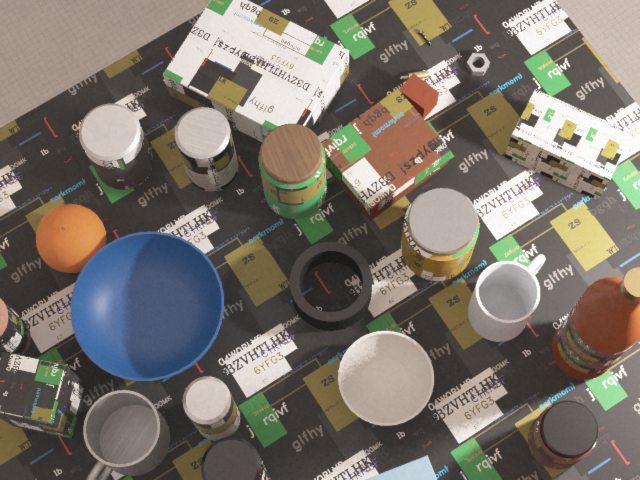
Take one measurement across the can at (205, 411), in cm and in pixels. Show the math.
Actual span: about 5.1 cm
Opposite edges: (190, 419), (232, 398)
Apparent span = sqrt((232 - 190)^2 + (419 - 398)^2) = 47 px
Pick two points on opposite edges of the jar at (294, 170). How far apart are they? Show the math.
Actual span: about 7.5 cm
Opposite edges: (261, 175), (325, 166)
Apparent span = sqrt((325 - 261)^2 + (175 - 166)^2) = 65 px
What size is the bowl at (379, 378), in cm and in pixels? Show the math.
Actual span: about 11.2 cm
Opposite edges: (338, 378), (433, 378)
Apparent span = 433 - 338 = 95 px
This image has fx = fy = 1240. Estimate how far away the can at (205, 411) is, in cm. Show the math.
Depth = focal length * actual span / apparent span = 1240 * 5.1 / 47 = 134.6 cm
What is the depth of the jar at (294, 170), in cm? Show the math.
Depth = focal length * actual span / apparent span = 1240 * 7.5 / 65 = 143.1 cm
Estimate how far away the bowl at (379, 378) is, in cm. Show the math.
Depth = focal length * actual span / apparent span = 1240 * 11.2 / 95 = 146.2 cm
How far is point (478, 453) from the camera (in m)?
1.465
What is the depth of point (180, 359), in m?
1.486
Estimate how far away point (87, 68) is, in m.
2.622
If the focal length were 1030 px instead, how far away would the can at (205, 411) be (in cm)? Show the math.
Depth = focal length * actual span / apparent span = 1030 * 5.1 / 47 = 111.8 cm
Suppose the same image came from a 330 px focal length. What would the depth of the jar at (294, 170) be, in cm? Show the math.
Depth = focal length * actual span / apparent span = 330 * 7.5 / 65 = 38.1 cm
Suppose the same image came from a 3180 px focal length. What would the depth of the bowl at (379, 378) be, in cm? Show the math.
Depth = focal length * actual span / apparent span = 3180 * 11.2 / 95 = 374.9 cm
